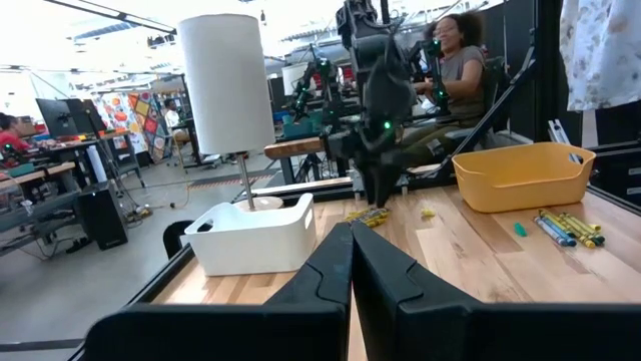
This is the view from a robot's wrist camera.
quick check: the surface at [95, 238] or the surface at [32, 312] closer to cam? the surface at [32, 312]
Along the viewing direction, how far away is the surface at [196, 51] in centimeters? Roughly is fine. approx. 57 centimetres
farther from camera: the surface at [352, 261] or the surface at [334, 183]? the surface at [334, 183]
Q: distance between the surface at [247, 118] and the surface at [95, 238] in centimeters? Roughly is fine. approx. 338 centimetres
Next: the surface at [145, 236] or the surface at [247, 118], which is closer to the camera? the surface at [247, 118]
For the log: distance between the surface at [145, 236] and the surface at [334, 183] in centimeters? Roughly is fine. approx. 318 centimetres
